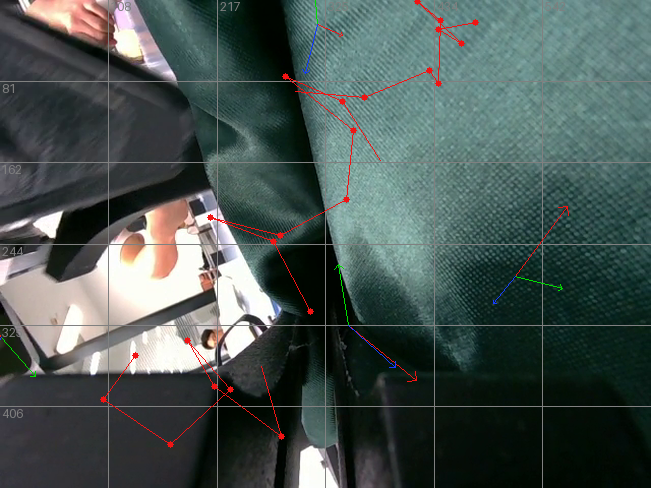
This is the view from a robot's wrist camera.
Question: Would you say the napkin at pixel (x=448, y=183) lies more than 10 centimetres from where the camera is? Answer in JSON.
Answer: {"answer": false}

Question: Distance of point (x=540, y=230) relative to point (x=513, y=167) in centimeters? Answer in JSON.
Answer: {"answer_cm": 1}

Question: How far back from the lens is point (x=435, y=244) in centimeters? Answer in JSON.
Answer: {"answer_cm": 8}

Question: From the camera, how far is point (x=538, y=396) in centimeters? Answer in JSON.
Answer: {"answer_cm": 3}

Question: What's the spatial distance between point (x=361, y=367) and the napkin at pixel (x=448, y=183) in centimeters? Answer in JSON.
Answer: {"answer_cm": 4}

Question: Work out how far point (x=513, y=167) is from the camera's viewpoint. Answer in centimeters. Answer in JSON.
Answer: {"answer_cm": 6}

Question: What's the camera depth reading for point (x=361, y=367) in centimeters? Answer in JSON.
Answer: {"answer_cm": 8}

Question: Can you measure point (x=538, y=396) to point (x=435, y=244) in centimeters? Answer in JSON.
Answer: {"answer_cm": 5}

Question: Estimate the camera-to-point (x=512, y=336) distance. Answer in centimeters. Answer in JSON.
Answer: {"answer_cm": 7}

